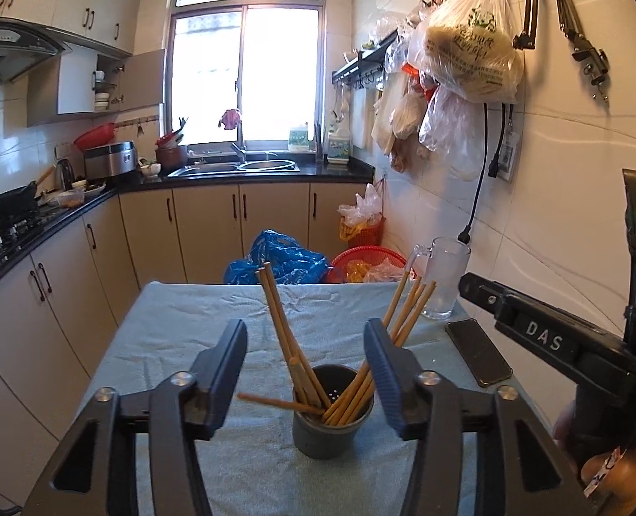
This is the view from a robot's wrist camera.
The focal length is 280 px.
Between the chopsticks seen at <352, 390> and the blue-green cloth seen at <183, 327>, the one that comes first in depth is the chopsticks.
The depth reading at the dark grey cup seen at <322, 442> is 240 millimeters.
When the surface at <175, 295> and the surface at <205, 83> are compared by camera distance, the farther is the surface at <205, 83>.
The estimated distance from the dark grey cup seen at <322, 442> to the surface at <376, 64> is 1477 millimeters.
